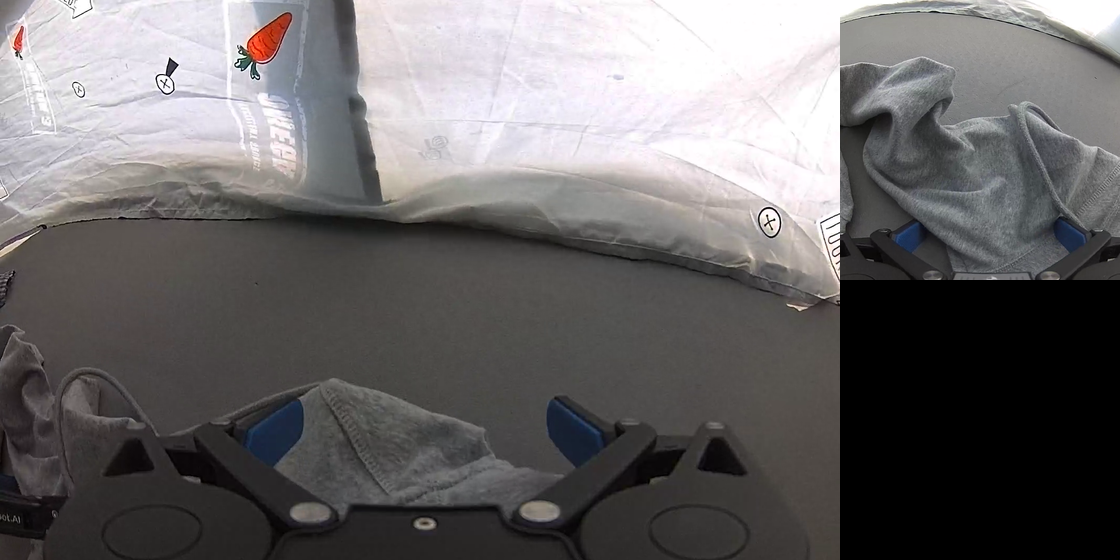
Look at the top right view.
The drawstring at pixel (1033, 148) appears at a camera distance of 14 cm.
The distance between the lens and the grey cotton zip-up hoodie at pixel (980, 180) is 14 cm.
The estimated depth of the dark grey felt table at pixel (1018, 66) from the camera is 24 cm.
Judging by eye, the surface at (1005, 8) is 30 cm from the camera.
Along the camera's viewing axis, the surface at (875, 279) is 5 cm out.
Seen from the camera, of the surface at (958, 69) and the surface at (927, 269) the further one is the surface at (958, 69).
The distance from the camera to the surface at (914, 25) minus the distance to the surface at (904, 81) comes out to 16 cm.
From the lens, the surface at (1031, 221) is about 12 cm away.
